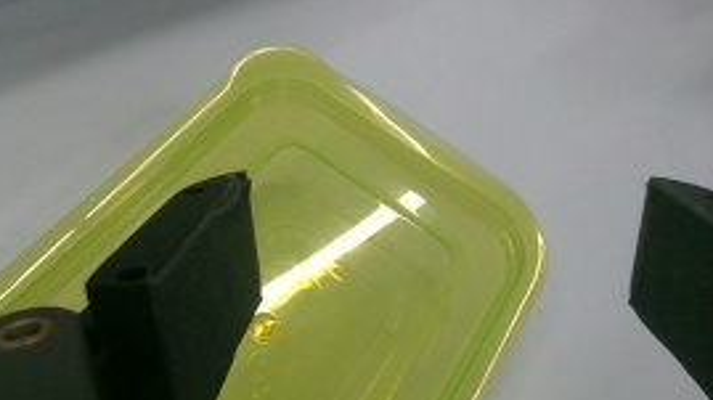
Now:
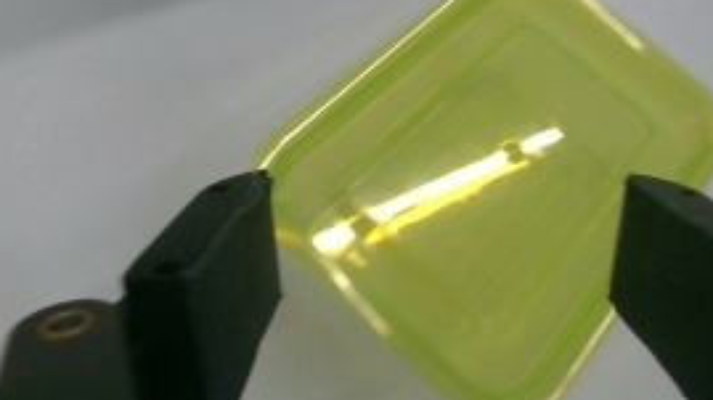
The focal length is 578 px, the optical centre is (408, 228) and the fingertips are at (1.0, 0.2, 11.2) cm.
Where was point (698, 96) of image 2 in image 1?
[504, 208]
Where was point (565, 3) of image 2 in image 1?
[336, 109]
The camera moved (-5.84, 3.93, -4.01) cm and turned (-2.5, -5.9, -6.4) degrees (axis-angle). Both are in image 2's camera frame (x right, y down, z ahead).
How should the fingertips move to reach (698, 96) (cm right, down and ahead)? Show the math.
In image 1: (504, 208)
Lens distortion: small
Corrected for the turn = (504, 208) rotated by (2.5, 5.9, 6.4) degrees = (570, 196)
Disparity in x = 570 - 698 = -128 px
Pixels from centre = 570 - 408 = 162 px
Depth = (focal length · move right - pixels from centre · move ahead) / disparity = (578 · (-5.84) - 162 · (-4.01)) / (-128) = (-3375.52 - (-649.62)) / (-128) = -2725.9 / (-128) = 21.3 cm
Right of the camera = (x - centre x) · depth / focal length = (698 - 408) · 21.3 / 578 = 10.7 cm
Down from the camera = (y - centre y) · depth / focal length = (96 - 228) · 21.3 / 578 = -4.9 cm
From the fingertips = (right, down, depth) - fingertips = (10.7, -4.9, 21.3) - (1.0, 0.2, 11.2) = (9.7, -5.1, 10.1) cm
Between the fingers? no
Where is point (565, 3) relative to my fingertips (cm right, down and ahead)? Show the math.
In image 1: (336, 109)
Lens distortion: small
Corrected for the turn = (336, 109) rotated by (2.5, 5.9, 6.4) degrees = (410, 79)
Disparity in x = 410 - 565 = -155 px
Pixels from centre = 410 - 408 = 2 px
Depth = (focal length · move right - pixels from centre · move ahead) / disparity = (578 · (-5.84) - 2 · (-4.01)) / (-155) = (-3375.52 - (-8.02)) / (-155) = -3367.5 / (-155) = 21.7 cm
Right of the camera = (x - centre x) · depth / focal length = (565 - 408) · 21.7 / 578 = 5.9 cm
Down from the camera = (y - centre y) · depth / focal length = (3 - 228) · 21.7 / 578 = -8.4 cm
From the fingertips = (right, down, depth) - fingertips = (5.9, -8.4, 21.7) - (1.0, 0.2, 11.2) = (4.9, -8.6, 10.5) cm
Between the fingers? no
